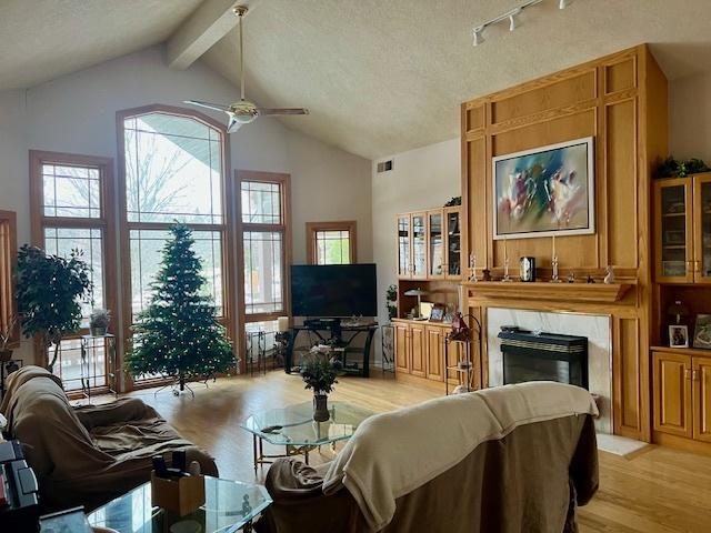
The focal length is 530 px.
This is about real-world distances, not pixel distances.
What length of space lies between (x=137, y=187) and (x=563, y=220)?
5457mm

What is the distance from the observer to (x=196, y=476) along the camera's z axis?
8.07 feet

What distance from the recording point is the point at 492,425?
8.11ft

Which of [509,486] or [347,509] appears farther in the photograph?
[509,486]

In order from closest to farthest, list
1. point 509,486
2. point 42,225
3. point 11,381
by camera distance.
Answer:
point 509,486, point 11,381, point 42,225

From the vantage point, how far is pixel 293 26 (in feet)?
19.8

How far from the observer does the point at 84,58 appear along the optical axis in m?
6.36

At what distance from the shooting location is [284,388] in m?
7.05

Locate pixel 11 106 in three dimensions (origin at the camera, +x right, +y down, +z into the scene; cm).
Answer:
(-399, -186, 618)

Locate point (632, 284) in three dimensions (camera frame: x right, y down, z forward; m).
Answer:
(2.46, 0.16, 4.74)

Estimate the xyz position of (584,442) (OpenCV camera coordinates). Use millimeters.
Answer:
(1266, 972, 2941)

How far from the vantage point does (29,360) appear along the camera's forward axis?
20.7ft

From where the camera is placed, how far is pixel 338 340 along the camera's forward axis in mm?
8016

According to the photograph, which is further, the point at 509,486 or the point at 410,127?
the point at 410,127

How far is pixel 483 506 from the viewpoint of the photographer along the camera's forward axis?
8.32 ft

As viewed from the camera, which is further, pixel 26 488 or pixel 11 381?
pixel 11 381

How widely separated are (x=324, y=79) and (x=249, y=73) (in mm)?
1265

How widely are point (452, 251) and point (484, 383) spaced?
66.6 inches

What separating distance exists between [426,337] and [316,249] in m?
2.61

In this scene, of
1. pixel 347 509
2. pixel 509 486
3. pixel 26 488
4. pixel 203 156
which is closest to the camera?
pixel 26 488

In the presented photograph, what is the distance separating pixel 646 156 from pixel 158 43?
20.3 feet

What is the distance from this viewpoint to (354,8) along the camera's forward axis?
5395 mm

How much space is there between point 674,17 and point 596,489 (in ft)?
12.2
